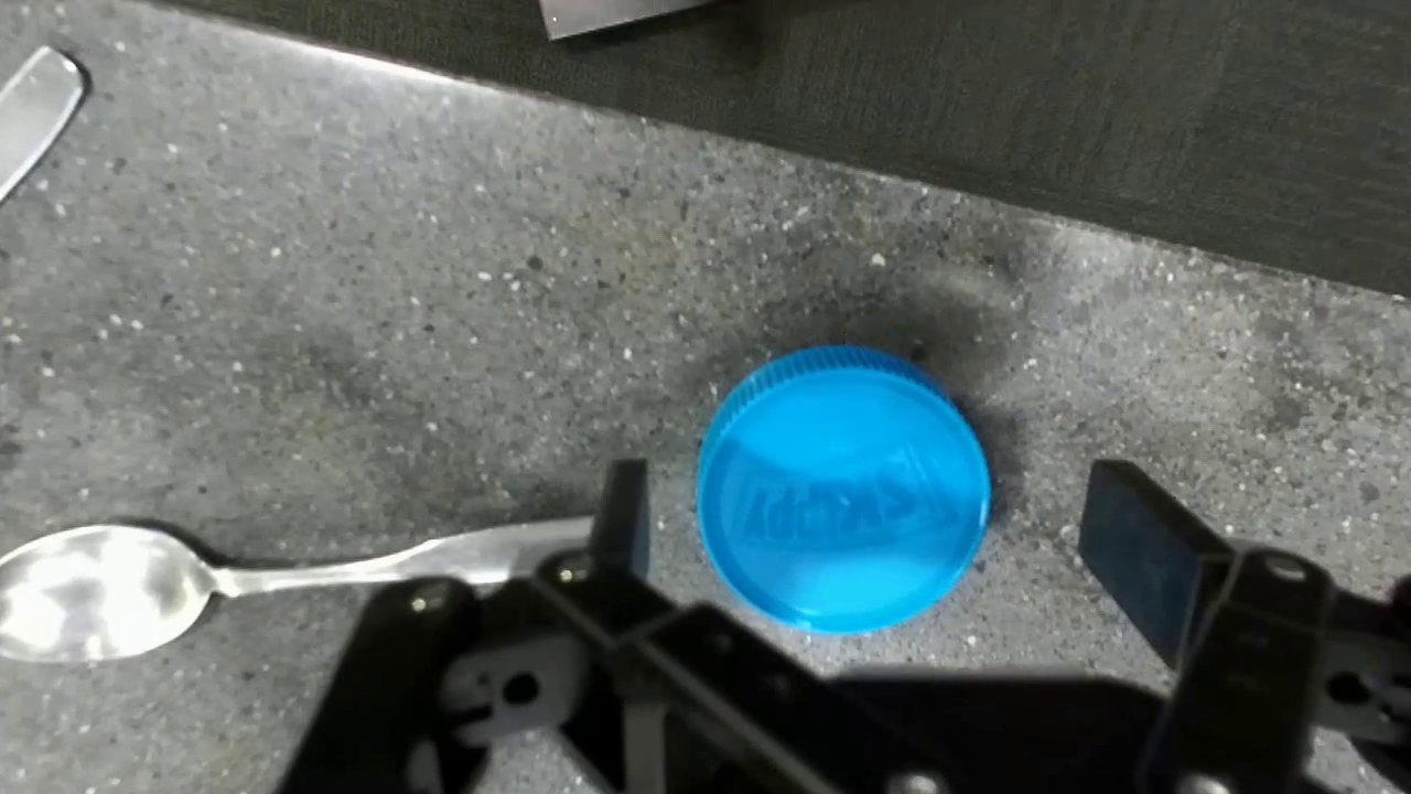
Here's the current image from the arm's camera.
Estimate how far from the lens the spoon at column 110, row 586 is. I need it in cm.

20.9

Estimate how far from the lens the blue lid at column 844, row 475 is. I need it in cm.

19.6

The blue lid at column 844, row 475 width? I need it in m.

0.070

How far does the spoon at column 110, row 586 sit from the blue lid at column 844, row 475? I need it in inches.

7.5

